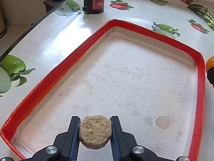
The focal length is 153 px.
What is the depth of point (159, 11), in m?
0.431
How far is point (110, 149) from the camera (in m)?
0.162
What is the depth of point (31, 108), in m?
0.183
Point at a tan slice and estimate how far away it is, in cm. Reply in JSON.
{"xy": [95, 134], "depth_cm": 9.9}
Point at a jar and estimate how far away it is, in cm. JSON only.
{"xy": [93, 1], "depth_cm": 36.0}
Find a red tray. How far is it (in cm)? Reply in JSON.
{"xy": [42, 92], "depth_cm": 19.4}
